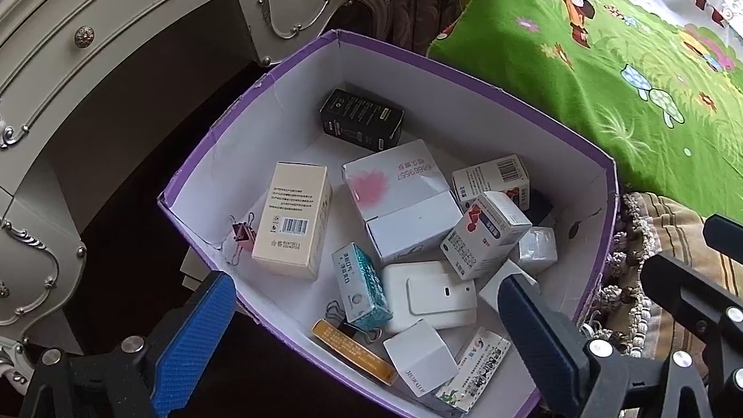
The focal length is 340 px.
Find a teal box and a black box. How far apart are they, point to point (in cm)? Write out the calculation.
Teal box: at (366, 310), depth ~ 23.7 cm
Black box: at (366, 123), depth ~ 34.7 cm
Gap across the image ~ 15.6 cm
Depth gap = 34.7 - 23.7 = 11.0 cm
Distance = sqrt(gap across the image**2 + depth gap**2) = sqrt(15.6**2 + 11.0**2) = 19.1 cm
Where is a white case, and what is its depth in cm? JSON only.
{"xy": [418, 290], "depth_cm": 27.2}
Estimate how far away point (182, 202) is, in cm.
24.9
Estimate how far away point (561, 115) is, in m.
0.256
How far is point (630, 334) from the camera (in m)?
0.124
